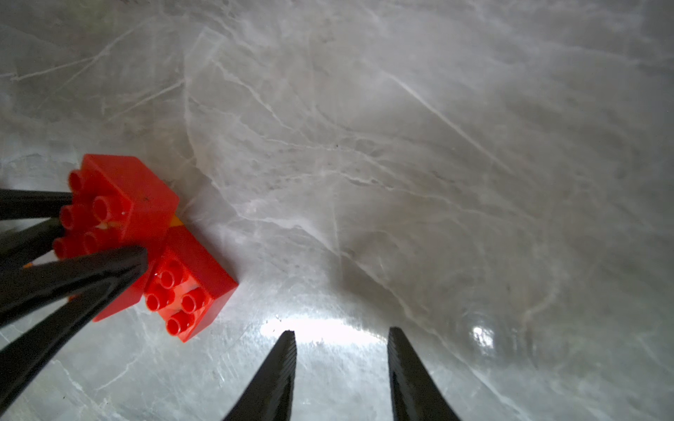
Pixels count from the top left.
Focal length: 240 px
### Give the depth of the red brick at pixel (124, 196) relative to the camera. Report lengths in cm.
about 9.0cm

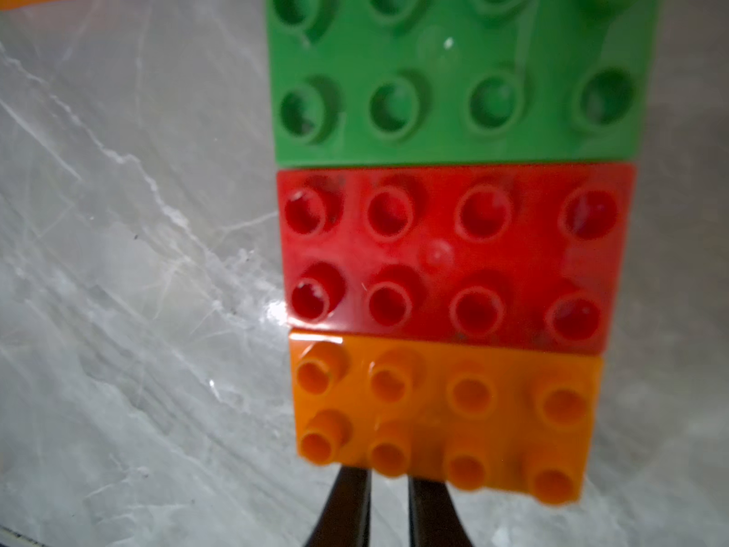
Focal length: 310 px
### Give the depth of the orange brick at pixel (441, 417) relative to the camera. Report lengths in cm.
about 6.4cm

